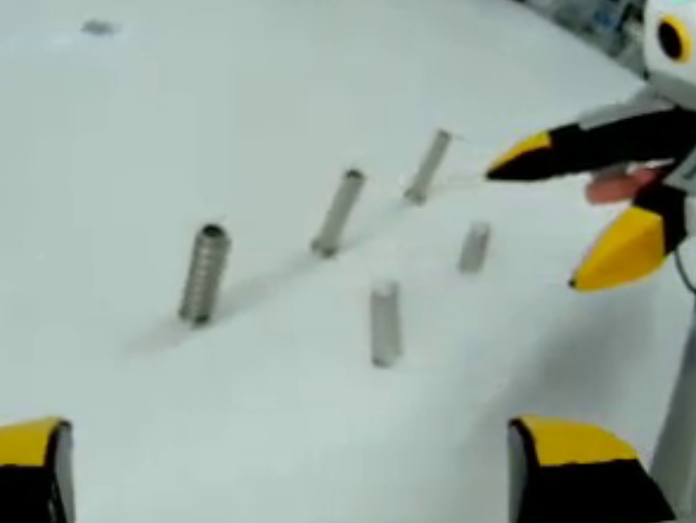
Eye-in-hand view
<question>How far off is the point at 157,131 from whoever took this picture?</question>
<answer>0.336 metres</answer>
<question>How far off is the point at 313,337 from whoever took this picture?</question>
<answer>0.261 metres</answer>
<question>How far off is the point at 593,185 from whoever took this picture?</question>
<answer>0.299 metres</answer>
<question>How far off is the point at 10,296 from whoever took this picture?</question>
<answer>0.205 metres</answer>
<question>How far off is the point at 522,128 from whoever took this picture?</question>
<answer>0.592 metres</answer>
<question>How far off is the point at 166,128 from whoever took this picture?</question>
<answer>0.344 metres</answer>
